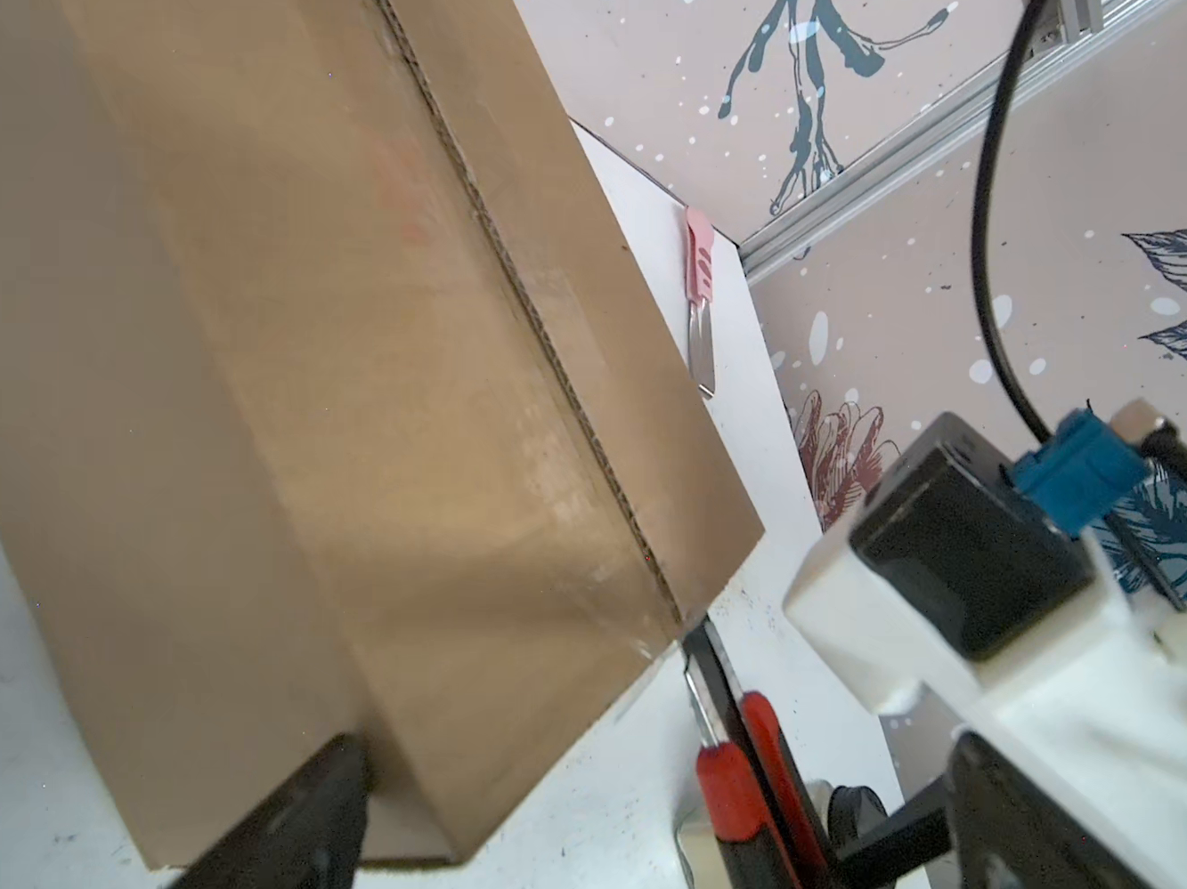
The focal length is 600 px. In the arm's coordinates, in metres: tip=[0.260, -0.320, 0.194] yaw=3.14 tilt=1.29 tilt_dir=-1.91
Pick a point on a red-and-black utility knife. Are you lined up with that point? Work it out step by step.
Red-and-black utility knife: at (727, 775)
Going straight down, the gripper lands at: (541, 785)
Gap right in the picture ≈ 0.055 m
Gap up in the picture ≈ 0.008 m
Picture right, in the arm's axes = (cos(yaw), sin(yaw)) = (cos(3.14), sin(3.14)) = (-1.000, 0.002)
Picture up, in the arm's axes = (-sin(yaw), cos(yaw)) = (-0.002, -1.000)
Move = gap right × picture right + gap up × picture up = 0.055 × (-1.000, 0.002) + 0.008 × (-0.002, -1.000) = (-0.055, -0.008) m
New position = tip + move = (0.260, -0.320) + (-0.055, -0.008) = (0.205, -0.328) m
Distance to move = √((-0.055)² + (-0.008)²) = 0.056 m
Lined up (within 0.02 m)? 0.056 ≥ 0.02, so no
